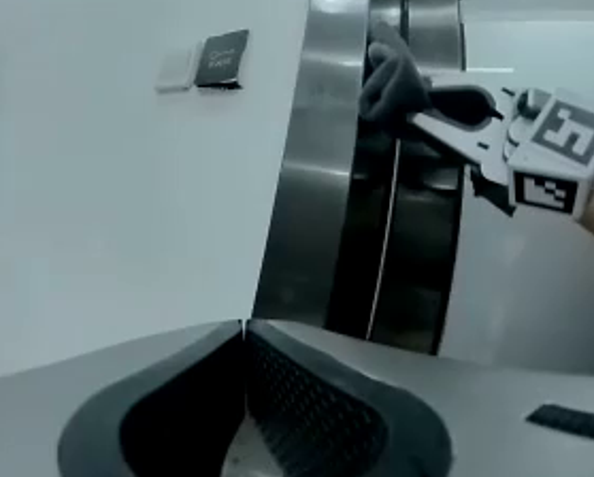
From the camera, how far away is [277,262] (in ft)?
1.057

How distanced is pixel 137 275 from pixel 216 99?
11.72 inches

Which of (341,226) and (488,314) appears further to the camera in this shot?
(488,314)

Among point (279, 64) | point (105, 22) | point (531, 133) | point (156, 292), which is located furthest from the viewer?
point (105, 22)

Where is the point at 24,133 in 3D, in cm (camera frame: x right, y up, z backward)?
(-83.3, 27.6, -74.3)

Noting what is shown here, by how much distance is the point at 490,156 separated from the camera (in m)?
0.264

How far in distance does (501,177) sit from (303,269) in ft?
0.636

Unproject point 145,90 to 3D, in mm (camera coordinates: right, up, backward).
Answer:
(-275, 259, -497)

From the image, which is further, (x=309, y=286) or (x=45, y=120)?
(x=45, y=120)

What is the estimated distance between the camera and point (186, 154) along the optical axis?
1.449ft

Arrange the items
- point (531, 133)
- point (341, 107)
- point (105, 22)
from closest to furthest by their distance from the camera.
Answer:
point (531, 133) → point (341, 107) → point (105, 22)

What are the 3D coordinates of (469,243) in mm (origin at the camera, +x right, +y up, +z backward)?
(245, -16, -448)

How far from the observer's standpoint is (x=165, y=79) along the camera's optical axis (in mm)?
468

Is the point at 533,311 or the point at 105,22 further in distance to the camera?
the point at 105,22

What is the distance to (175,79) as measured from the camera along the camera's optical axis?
456 millimetres

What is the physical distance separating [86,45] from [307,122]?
0.732m

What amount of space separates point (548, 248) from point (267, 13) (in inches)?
20.66

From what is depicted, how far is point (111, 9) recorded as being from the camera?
584mm

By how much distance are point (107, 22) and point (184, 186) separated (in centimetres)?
55.8

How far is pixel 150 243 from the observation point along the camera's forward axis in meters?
0.463

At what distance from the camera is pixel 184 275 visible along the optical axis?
1.406 ft

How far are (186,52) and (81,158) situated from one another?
1.099ft

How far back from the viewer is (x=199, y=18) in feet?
1.477
